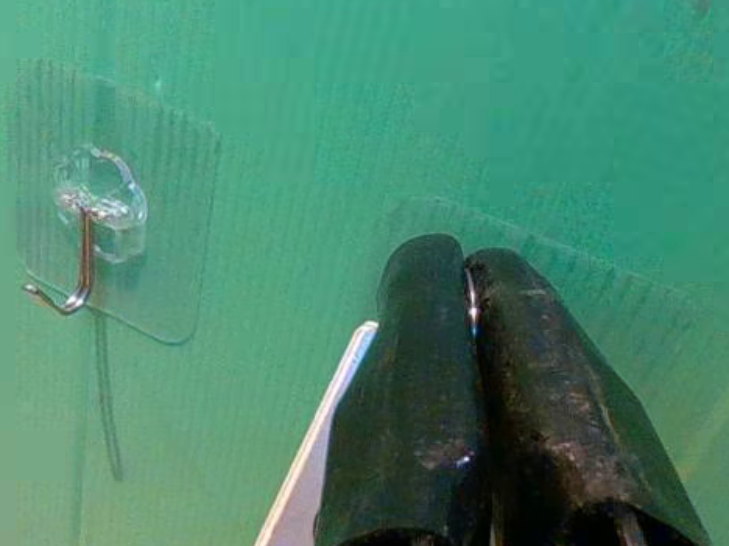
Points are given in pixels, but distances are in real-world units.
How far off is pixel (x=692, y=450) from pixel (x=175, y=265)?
11.4 centimetres
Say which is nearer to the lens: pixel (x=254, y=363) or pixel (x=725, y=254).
Pixel (x=725, y=254)
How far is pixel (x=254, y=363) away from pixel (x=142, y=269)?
3.5 centimetres
